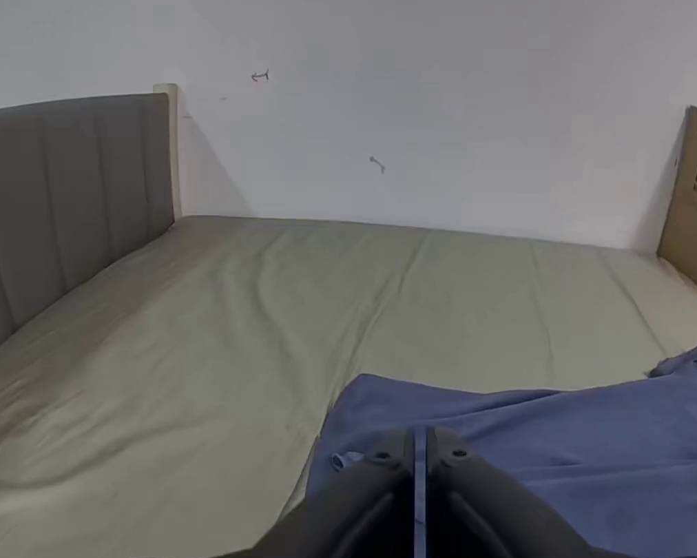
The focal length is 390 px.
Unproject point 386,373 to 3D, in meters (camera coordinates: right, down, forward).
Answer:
(0.046, 0.119, 0.480)

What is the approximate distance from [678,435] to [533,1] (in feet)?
3.39

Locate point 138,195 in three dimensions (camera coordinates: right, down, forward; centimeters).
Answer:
(-52.3, -19.8, 87.7)

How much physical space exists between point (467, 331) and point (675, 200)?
938mm

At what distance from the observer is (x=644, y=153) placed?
34.90 inches

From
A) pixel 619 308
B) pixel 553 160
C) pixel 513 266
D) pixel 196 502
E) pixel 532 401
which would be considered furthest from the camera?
pixel 553 160

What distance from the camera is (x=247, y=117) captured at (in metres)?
1.00

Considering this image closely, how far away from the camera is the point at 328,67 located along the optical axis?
36.36 inches

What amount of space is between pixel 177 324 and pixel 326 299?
0.808 ft

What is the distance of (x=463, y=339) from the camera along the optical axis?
553mm

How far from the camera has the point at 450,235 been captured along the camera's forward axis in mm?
1002

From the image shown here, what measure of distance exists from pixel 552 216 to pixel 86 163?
1.17 meters

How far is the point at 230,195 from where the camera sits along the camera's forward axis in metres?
1.10

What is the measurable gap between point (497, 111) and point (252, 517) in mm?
1012

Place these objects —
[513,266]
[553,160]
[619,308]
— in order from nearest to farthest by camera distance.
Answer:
[619,308], [513,266], [553,160]

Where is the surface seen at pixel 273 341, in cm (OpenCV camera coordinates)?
(-10.6, 8.6, 54.1)

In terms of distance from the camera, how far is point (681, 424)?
347mm

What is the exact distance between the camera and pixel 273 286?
0.70 metres

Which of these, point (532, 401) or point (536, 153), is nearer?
point (532, 401)

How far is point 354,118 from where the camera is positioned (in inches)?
38.31

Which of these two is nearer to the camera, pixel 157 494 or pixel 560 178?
pixel 157 494

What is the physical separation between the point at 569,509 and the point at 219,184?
3.616ft

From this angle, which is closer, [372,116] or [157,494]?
[157,494]
